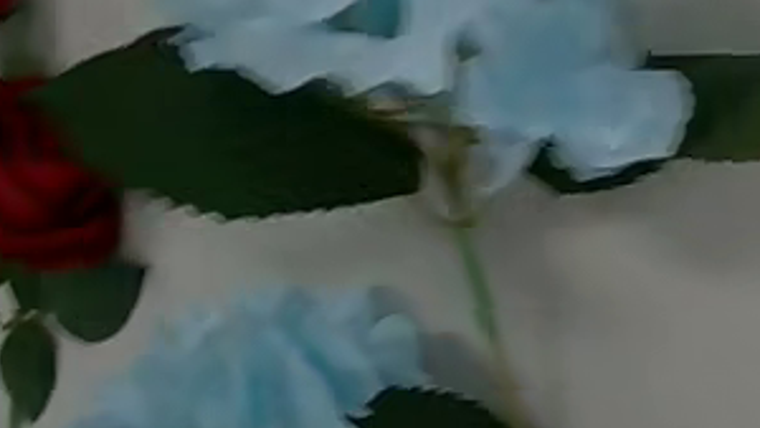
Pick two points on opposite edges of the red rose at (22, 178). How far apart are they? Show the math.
Actual span ≈ 7.9 cm
Edge pixels: (22, 82), (22, 262)
Span in pixels = 262 - 82 = 180 px
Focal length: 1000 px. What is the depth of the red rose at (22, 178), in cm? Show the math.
Distance from the camera = focal length * actual span / span in pixels = 1000 * 7.9 / 180 = 43.9 cm
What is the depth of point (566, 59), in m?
0.24
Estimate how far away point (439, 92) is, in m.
0.24
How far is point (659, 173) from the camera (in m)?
0.29
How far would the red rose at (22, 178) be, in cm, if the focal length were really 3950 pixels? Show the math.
Distance from the camera = focal length * actual span / span in pixels = 3950 * 7.9 / 180 = 173.4 cm
